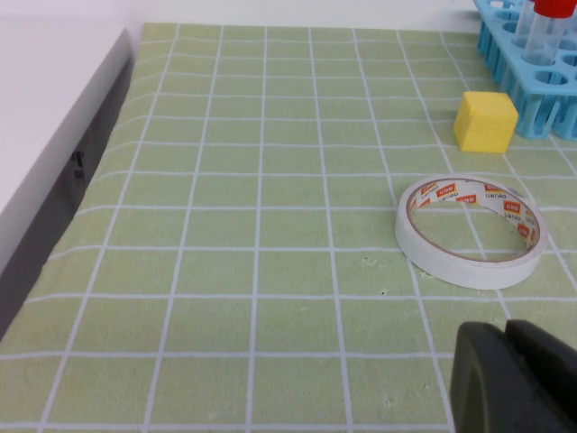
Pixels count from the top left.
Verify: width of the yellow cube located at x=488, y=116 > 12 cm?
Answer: no
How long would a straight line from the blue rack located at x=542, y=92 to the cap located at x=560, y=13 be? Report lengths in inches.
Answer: approx. 2.5 in
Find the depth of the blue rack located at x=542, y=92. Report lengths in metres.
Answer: approx. 0.438 m
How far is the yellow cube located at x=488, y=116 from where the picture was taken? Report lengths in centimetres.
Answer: approx. 43.9 cm
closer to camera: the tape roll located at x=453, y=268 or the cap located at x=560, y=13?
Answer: the tape roll
